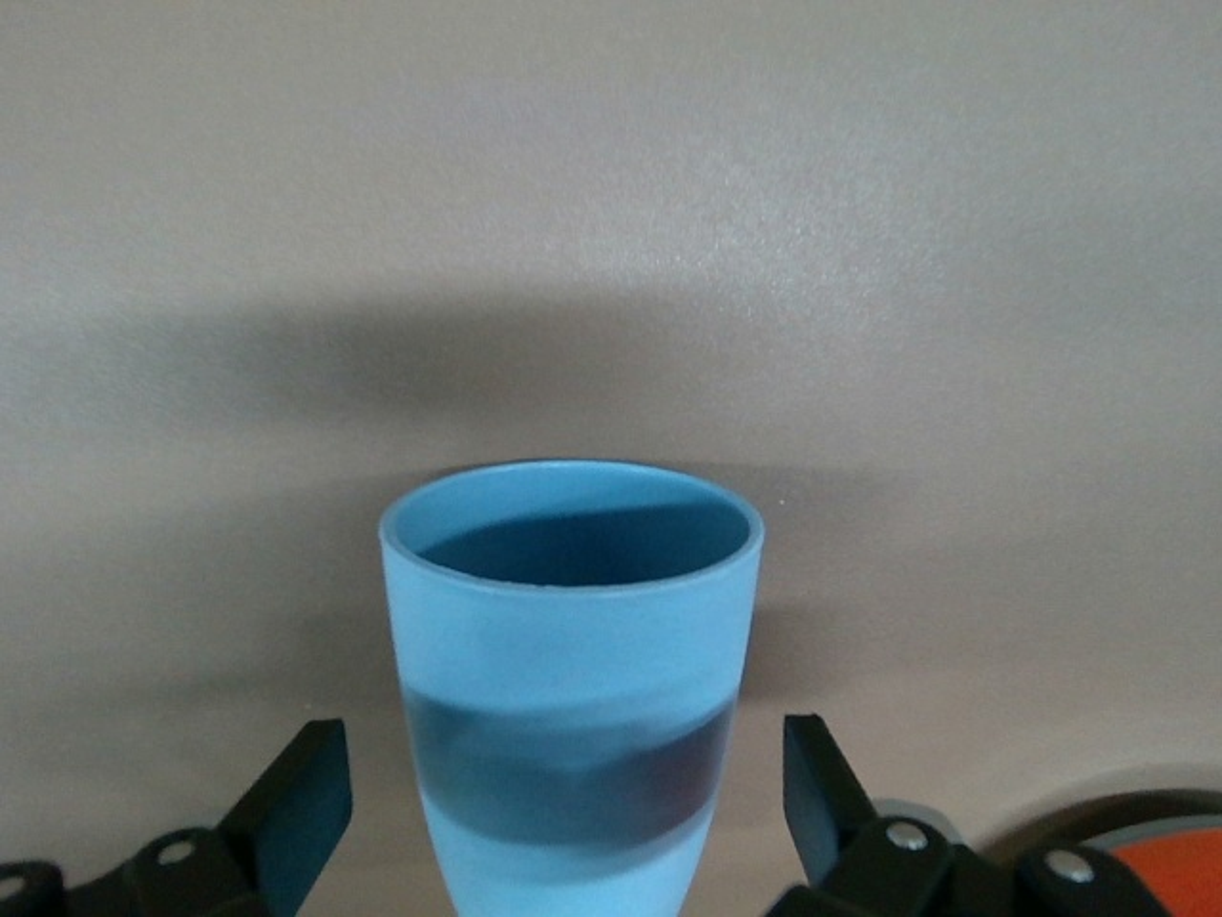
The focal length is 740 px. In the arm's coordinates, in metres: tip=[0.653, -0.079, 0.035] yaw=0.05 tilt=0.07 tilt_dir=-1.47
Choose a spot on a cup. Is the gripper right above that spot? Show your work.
Cup: at (569, 597)
Spot straight below the gripper: (567, 730)
Gap right in the picture ~ 0.003 m
Gap up in the picture ~ 0.043 m
Picture right, in the arm's axes = (cos(yaw), sin(yaw)) = (cos(0.05), sin(0.05)) = (0.999, 0.050)
Picture up, in the arm's axes = (-sin(yaw), cos(yaw)) = (-0.050, 0.999)
Move = gap right * picture right + gap up * picture up = 0.003 * (0.999, 0.050) + 0.043 * (-0.050, 0.999) = (0.001, 0.043) m
New position = tip + move = (0.653, -0.079) + (0.001, 0.043) = (0.654, -0.036) m
Length of the move = sqrt(0.001**2 + 0.043**2) = 0.043 m
Lined up (within 0.02 m)? 0.043 >= 0.02, so no
